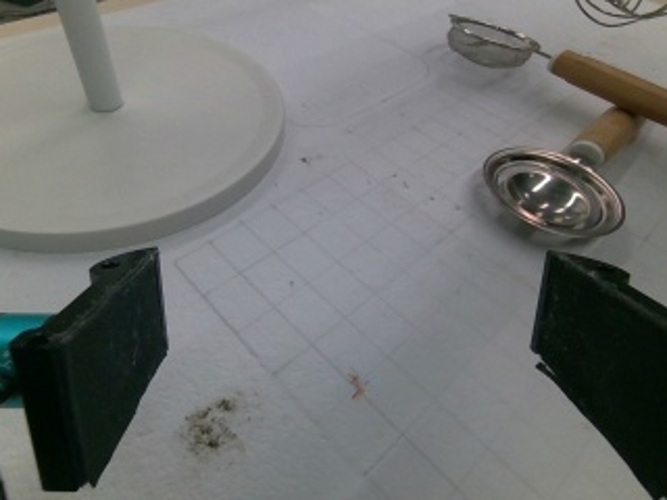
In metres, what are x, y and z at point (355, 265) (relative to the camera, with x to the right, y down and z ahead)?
(0.010, 0.007, 0.212)

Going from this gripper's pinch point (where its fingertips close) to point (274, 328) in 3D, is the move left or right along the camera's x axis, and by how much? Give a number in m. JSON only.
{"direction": "left", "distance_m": 0.027}

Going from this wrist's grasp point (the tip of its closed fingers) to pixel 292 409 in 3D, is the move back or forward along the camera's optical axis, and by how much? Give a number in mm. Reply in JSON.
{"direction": "forward", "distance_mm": 50}

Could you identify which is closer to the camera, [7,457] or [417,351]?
[7,457]

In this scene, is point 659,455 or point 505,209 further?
point 505,209

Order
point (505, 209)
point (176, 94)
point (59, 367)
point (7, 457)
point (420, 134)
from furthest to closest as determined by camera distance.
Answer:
1. point (420, 134)
2. point (176, 94)
3. point (505, 209)
4. point (7, 457)
5. point (59, 367)

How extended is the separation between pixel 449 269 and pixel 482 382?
2.23 inches

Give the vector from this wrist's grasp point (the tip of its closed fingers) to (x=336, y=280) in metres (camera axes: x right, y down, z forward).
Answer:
(-0.001, 0.006, 0.091)

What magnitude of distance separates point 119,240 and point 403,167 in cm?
15.8

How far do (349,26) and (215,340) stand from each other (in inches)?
12.42

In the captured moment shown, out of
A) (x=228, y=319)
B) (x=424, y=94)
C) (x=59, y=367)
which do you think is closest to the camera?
(x=59, y=367)

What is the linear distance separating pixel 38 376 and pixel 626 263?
10.11 inches

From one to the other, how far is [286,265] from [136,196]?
8.0 centimetres

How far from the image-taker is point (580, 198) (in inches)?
9.80

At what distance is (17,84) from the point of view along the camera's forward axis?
0.261 m

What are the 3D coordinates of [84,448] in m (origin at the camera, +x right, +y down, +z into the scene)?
(-0.037, 0.030, 0.065)

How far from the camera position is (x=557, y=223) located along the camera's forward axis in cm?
23.3

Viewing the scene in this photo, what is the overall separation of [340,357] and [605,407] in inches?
4.39

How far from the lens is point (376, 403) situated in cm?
17.0

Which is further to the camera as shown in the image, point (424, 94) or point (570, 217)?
point (424, 94)

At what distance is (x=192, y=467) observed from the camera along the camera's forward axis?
0.146 meters

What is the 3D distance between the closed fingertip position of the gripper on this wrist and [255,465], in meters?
0.079

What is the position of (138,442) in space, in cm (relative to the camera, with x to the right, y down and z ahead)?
(-6.6, 6.5, 14.9)

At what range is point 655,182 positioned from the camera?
0.284 meters

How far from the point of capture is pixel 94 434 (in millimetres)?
67

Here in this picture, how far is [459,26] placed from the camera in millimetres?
340

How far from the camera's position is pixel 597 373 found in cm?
8.1
